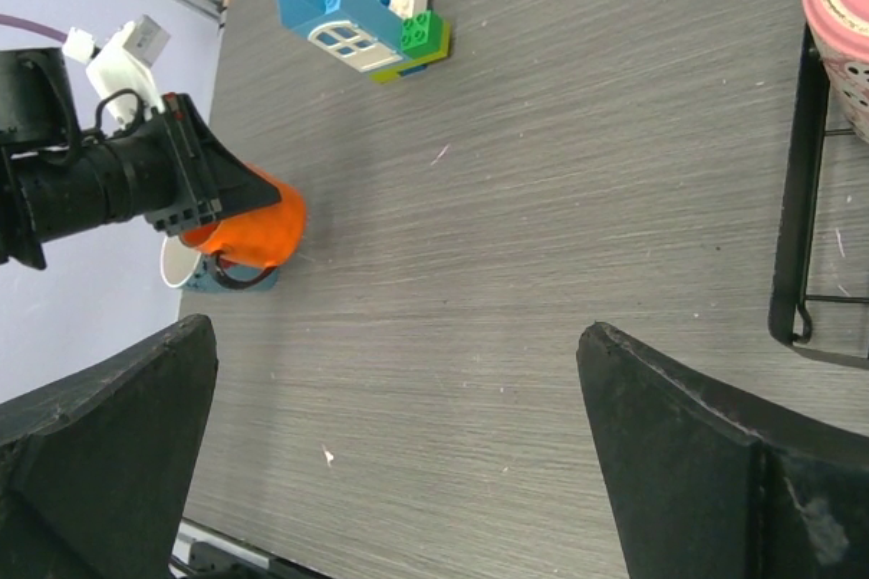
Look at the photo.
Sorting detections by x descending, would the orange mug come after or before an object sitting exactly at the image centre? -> after
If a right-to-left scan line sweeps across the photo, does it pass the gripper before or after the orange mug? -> before
